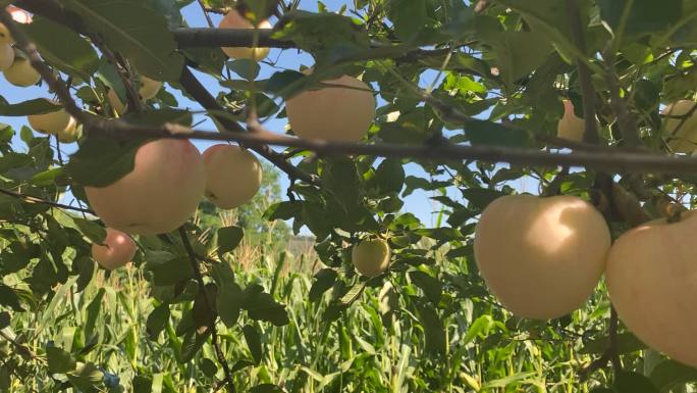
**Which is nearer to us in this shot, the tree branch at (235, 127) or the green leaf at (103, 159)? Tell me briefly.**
The green leaf, by the look of it.

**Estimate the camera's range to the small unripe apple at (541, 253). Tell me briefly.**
The depth is 47.9 cm.

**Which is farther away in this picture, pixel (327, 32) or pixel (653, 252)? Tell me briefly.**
The farther one is pixel (327, 32).

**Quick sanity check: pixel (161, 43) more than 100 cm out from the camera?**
nope

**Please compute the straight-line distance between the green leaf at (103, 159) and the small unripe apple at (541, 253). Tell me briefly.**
Straight line: 24.0 cm.

